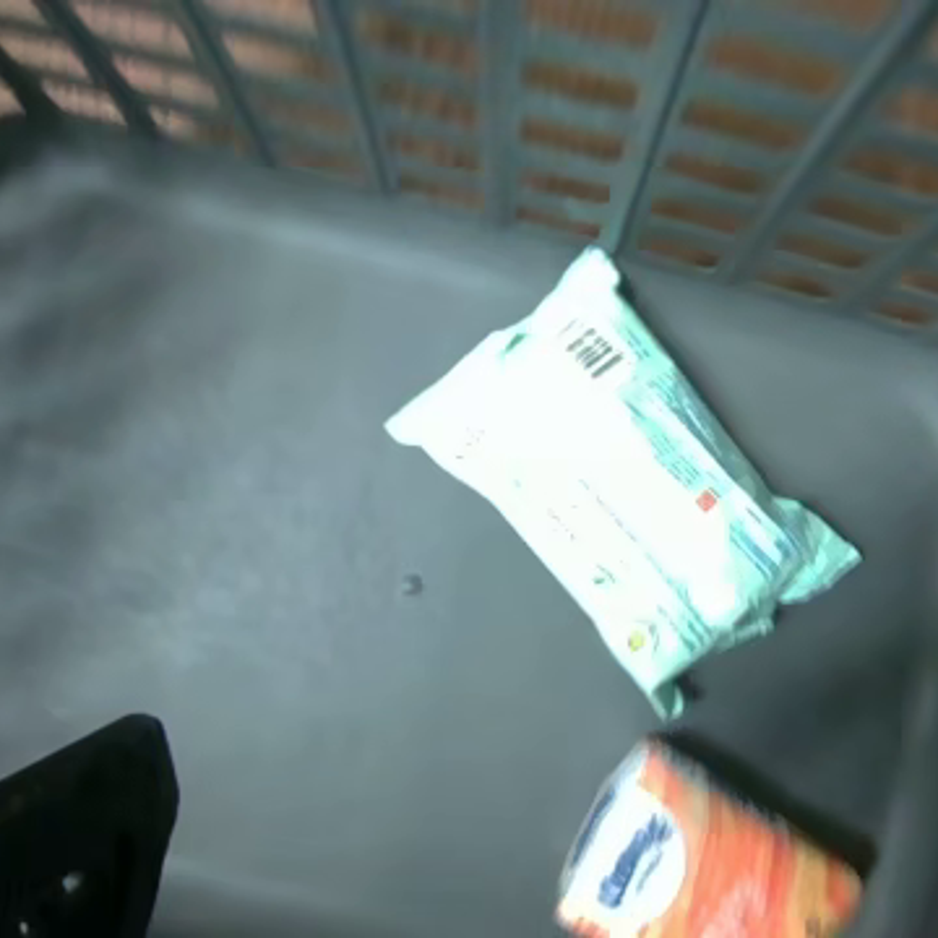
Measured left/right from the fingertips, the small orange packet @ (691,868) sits 3.4 cm right.
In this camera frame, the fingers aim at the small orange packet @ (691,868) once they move down.
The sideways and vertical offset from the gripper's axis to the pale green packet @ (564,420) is 0.2 cm left and 2.5 cm down.
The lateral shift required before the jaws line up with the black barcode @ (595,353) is 0.7 cm right.
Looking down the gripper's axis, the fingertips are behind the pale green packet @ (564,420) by 16.0 cm.
